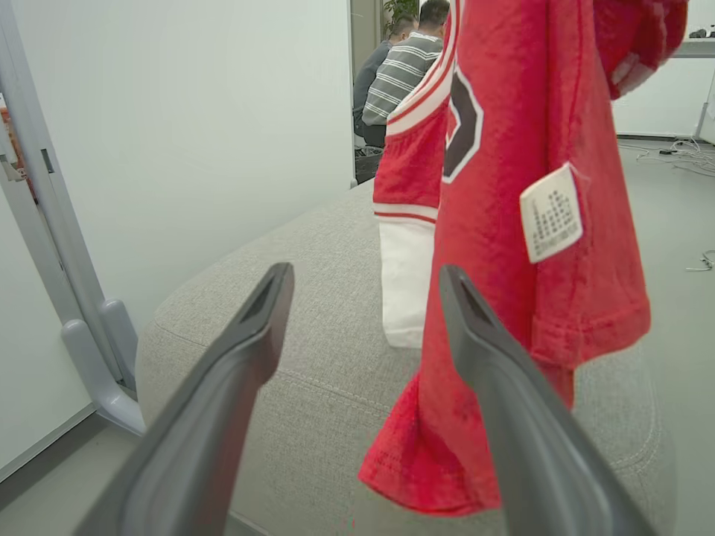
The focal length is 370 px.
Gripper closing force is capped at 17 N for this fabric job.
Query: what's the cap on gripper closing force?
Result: The closing force is capped at 17 N.
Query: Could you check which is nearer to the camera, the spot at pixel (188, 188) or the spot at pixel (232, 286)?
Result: I'd say the spot at pixel (232, 286).
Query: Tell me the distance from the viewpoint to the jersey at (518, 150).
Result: Around 5.1 in.
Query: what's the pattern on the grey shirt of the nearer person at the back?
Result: horizontal light stripes
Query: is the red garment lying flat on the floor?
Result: No, it's hanging over the grey upholstered surface.
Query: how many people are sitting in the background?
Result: Two people are visible in the background.
